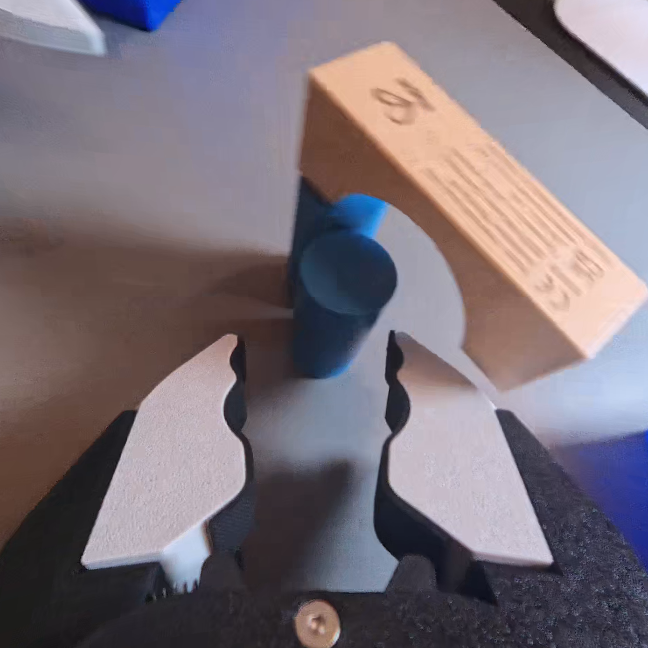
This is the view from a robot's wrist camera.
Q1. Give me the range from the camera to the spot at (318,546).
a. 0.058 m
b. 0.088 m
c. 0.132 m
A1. c

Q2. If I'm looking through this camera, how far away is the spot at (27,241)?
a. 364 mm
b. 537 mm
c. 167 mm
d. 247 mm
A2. c

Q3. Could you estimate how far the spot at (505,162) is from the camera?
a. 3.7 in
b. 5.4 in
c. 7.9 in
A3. a

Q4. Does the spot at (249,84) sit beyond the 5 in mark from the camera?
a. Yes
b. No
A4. a

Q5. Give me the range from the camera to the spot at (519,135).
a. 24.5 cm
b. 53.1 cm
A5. a

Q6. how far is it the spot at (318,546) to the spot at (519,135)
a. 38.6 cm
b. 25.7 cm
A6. b

